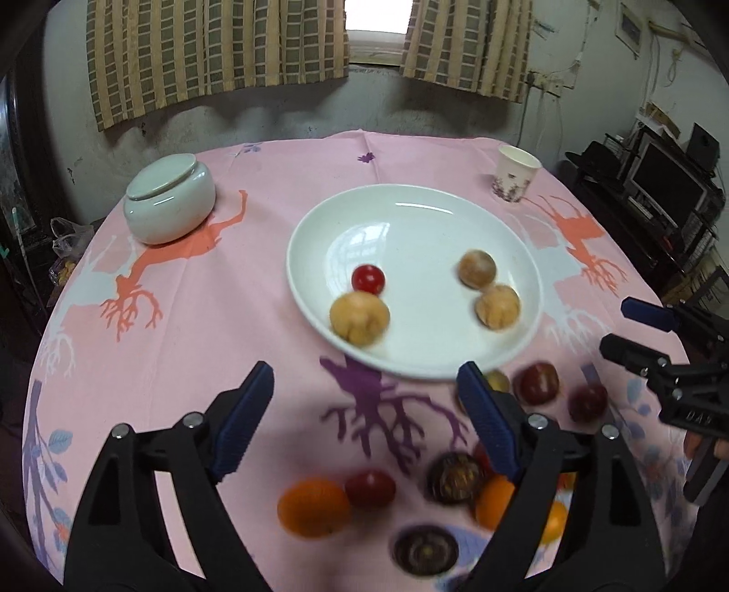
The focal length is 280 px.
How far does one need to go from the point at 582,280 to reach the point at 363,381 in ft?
1.03

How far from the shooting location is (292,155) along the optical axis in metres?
0.44

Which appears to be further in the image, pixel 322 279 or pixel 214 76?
pixel 214 76

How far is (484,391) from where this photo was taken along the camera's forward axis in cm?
8.9

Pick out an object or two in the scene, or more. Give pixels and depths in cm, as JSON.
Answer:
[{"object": "white plate", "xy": [410, 219], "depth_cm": 33.1}, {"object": "lidded white jar", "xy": [170, 198], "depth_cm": 26.1}, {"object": "small red fruit", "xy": [368, 279], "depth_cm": 23.7}, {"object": "paper cup", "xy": [515, 180], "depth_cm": 35.1}]

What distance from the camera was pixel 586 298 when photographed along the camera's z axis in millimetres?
273

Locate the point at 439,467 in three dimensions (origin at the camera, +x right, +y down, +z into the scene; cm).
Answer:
(5.0, 11.7, 15.2)

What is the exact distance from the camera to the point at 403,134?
36.58 inches

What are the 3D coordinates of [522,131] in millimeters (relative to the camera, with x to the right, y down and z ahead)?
(669, -666, 912)

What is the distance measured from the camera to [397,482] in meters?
0.16

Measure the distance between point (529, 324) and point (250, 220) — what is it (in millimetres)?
328

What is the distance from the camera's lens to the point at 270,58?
0.52m

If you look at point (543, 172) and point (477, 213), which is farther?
point (543, 172)

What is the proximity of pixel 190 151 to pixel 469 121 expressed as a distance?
1069 mm

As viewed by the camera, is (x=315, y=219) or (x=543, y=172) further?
(x=543, y=172)

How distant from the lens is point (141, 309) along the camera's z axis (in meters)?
0.23

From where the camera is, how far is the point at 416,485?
0.517 ft

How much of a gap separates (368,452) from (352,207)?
25.7 cm
